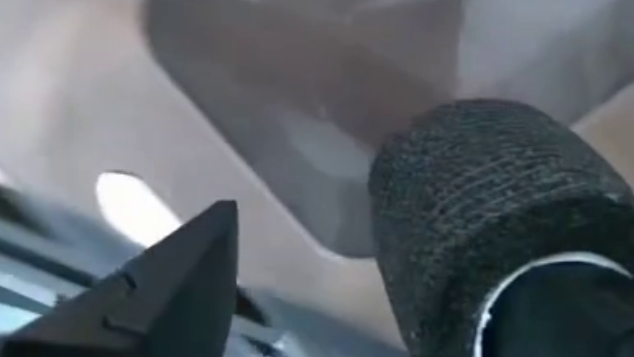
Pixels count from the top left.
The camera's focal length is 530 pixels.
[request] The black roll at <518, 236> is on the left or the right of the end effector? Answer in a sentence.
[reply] Relative to the end effector, the black roll at <518, 236> falls on the right.
